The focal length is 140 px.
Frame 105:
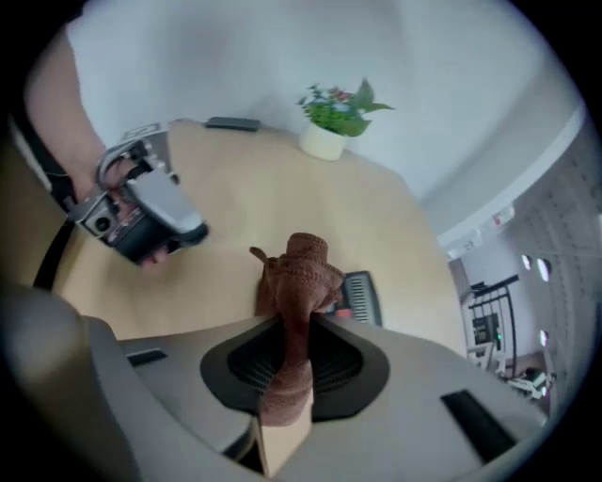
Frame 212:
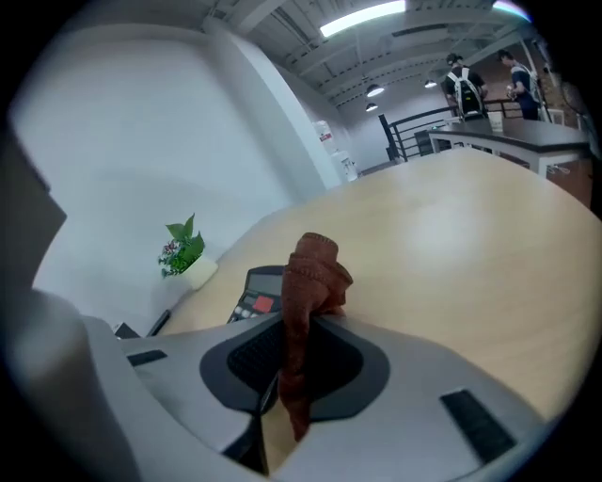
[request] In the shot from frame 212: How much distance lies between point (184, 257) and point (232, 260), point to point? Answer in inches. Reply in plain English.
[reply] The distance of point (184, 257) from point (232, 260) is about 6.3 in.
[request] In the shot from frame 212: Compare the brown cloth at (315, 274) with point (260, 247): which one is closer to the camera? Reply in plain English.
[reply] Weighing the brown cloth at (315, 274) against point (260, 247) for camera distance, the nearer is the brown cloth at (315, 274).
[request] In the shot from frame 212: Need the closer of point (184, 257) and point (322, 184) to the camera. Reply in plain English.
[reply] Depth-wise, of point (184, 257) and point (322, 184), the nearer is point (184, 257).
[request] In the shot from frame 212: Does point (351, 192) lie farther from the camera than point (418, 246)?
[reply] yes
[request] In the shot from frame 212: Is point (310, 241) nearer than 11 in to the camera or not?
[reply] yes
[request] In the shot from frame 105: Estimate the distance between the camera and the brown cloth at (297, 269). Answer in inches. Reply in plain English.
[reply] The range from the camera to the brown cloth at (297, 269) is 3.9 in.
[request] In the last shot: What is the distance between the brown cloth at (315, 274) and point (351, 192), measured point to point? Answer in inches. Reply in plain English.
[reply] The straight-line distance between the brown cloth at (315, 274) and point (351, 192) is 14.8 in.
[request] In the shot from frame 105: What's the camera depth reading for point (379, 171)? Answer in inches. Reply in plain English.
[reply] Point (379, 171) lies at roughly 19.2 in from the camera.
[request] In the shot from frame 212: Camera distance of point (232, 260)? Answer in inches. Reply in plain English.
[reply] The photo places point (232, 260) at a depth of 17.5 in.
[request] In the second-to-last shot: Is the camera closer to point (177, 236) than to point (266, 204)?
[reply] yes
